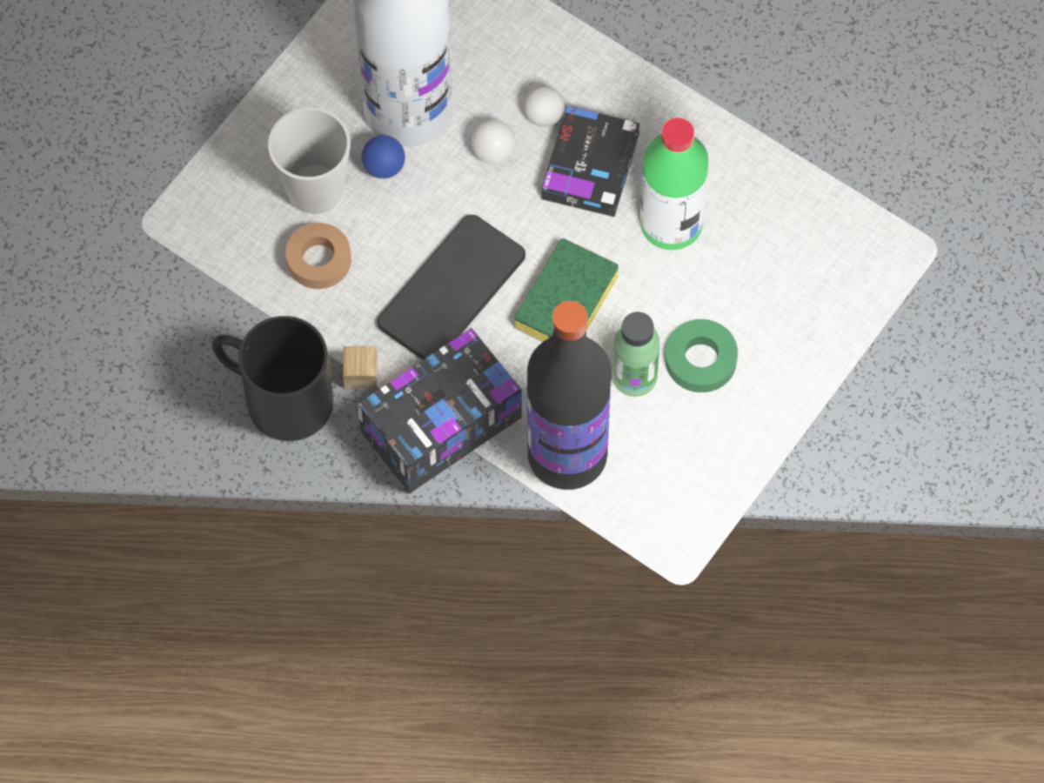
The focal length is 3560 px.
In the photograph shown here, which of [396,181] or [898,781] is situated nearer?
[396,181]

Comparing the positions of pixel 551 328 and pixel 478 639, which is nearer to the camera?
pixel 551 328

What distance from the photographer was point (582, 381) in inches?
124.15

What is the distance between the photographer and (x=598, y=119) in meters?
3.474

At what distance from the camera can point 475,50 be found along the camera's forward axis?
3.536 metres

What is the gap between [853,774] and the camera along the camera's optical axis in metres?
3.924

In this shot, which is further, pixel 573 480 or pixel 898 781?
pixel 898 781

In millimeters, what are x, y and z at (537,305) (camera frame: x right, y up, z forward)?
(14, 82, 3393)

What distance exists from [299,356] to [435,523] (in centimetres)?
70.5

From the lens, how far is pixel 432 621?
13.123 feet

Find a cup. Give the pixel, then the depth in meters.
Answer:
(311,157), 3.470 meters

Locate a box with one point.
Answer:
(590, 161)

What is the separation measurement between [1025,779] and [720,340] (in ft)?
2.638

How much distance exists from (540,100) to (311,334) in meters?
0.350

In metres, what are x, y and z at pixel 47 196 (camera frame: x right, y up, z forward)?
(-0.462, 0.190, 3.473)

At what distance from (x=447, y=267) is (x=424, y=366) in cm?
14.5

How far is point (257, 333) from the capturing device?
3.310 meters

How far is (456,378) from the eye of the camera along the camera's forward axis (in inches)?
130.62

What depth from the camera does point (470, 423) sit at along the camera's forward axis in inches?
129.88
